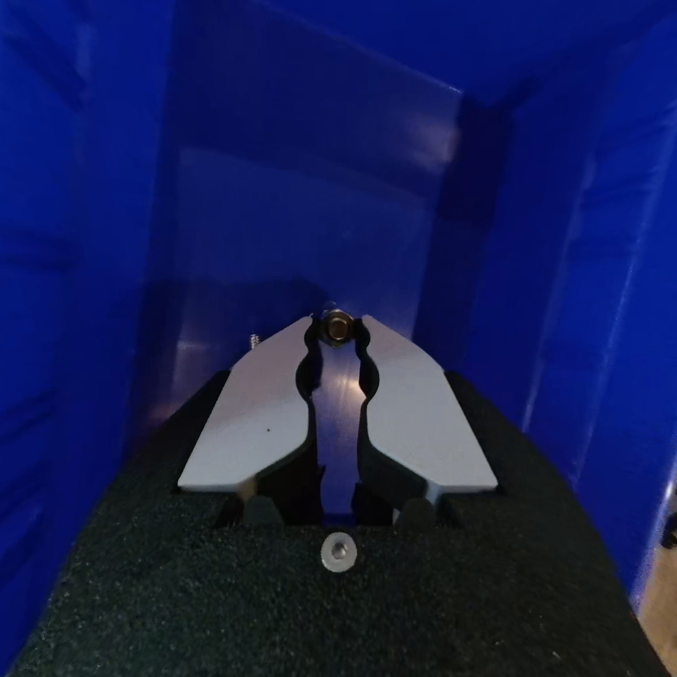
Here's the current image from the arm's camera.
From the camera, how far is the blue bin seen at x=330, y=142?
approx. 15.7 centimetres

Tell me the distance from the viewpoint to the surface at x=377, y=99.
approx. 16.0 centimetres

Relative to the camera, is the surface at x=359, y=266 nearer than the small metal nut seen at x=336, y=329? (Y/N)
N

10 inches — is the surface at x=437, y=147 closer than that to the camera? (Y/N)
Y

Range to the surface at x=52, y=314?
approx. 9.0 centimetres

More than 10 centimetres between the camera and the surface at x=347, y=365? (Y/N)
Y

